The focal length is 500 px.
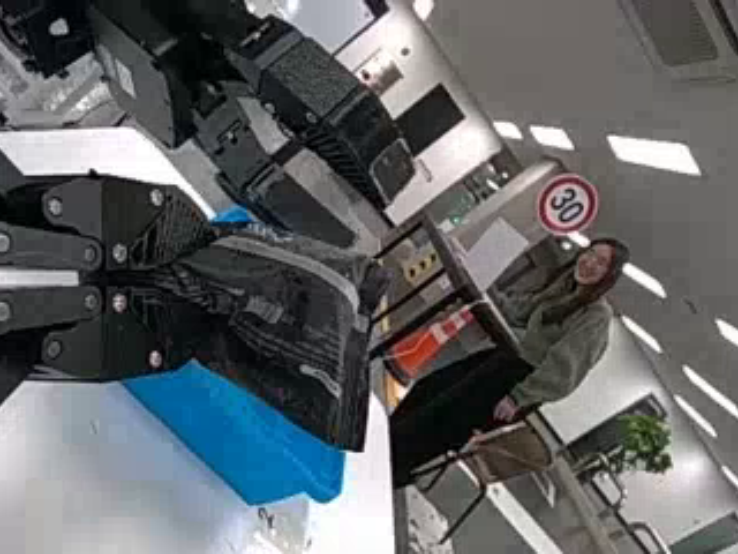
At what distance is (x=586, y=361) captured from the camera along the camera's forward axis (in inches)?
79.13

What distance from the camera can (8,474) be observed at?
0.920 ft

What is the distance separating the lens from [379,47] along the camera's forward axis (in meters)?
6.743

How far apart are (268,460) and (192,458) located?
6.7 cm

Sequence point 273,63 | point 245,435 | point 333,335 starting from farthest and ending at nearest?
point 245,435, point 273,63, point 333,335

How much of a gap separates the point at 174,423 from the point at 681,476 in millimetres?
9371

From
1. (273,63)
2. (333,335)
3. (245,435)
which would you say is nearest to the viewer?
(333,335)

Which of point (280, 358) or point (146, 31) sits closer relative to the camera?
point (280, 358)

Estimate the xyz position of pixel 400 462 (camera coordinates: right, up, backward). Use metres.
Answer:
(0.125, -0.745, -2.007)

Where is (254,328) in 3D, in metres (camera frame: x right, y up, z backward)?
(-0.039, -0.018, -0.174)

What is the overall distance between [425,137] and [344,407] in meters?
7.338

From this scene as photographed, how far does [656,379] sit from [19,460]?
29.571ft

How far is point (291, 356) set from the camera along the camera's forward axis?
0.174 meters

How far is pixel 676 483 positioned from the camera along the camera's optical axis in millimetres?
7670

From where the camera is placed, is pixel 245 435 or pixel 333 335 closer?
pixel 333 335

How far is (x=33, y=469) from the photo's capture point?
11.55 inches

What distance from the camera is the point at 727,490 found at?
7733mm

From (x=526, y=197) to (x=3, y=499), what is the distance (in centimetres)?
625.4

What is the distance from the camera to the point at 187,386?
372 millimetres

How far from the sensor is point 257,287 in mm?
174

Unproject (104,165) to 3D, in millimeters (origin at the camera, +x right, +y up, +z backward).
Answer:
(-296, 125, -560)

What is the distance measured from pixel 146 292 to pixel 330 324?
0.209 feet

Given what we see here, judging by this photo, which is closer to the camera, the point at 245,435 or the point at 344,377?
the point at 344,377
